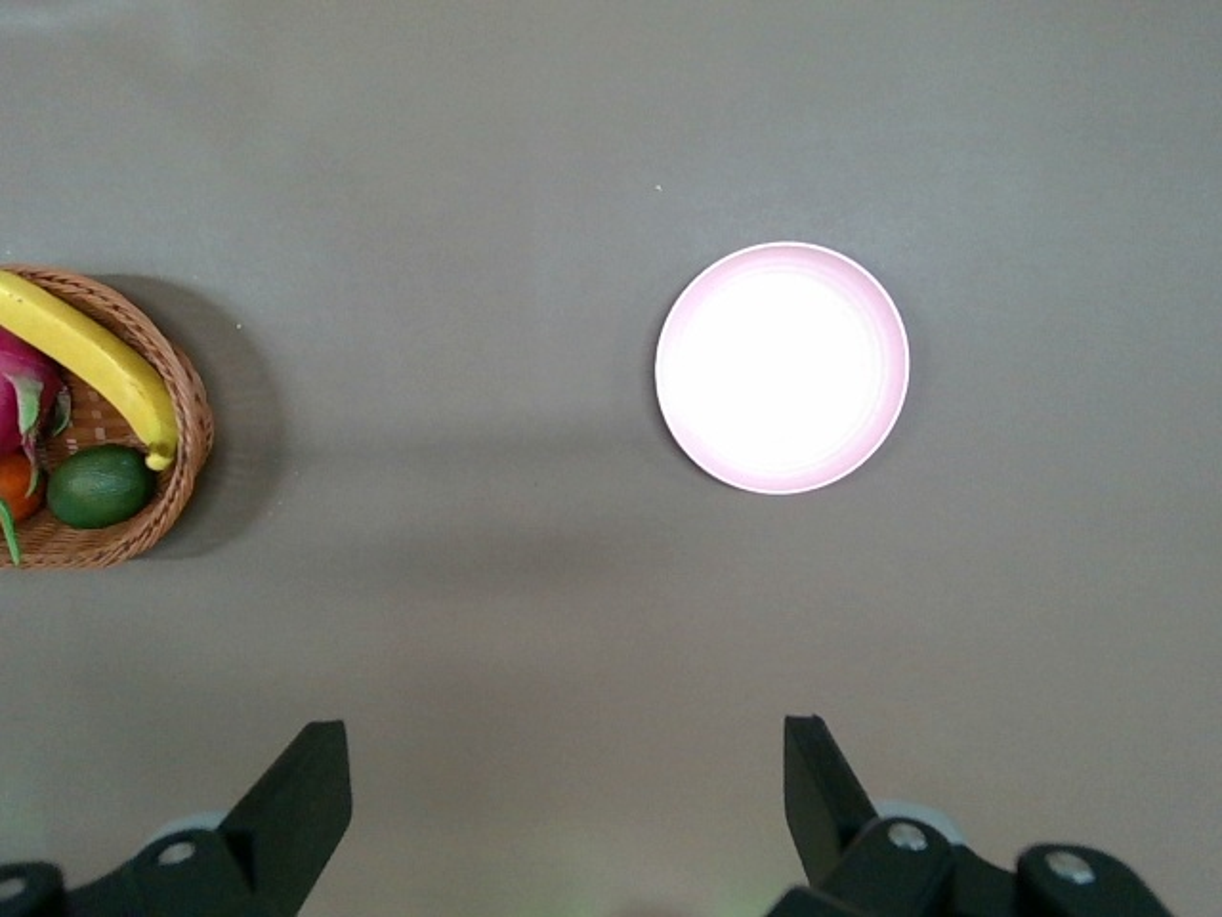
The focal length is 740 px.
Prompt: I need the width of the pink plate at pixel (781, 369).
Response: around 19.9 cm

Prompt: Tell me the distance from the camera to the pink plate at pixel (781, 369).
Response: around 58.9 cm

